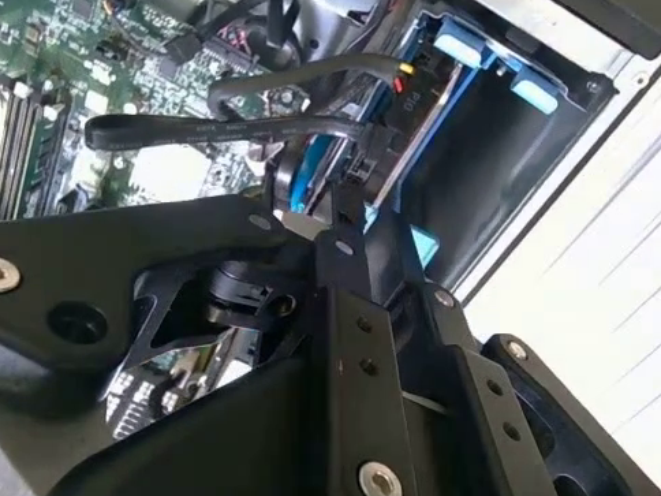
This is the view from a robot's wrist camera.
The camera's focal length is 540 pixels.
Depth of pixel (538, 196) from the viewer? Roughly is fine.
Roughly 19cm.
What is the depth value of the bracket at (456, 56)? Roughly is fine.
Roughly 18cm.
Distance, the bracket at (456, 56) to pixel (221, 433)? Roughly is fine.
Roughly 15cm.
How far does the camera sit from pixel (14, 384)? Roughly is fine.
Roughly 7cm.
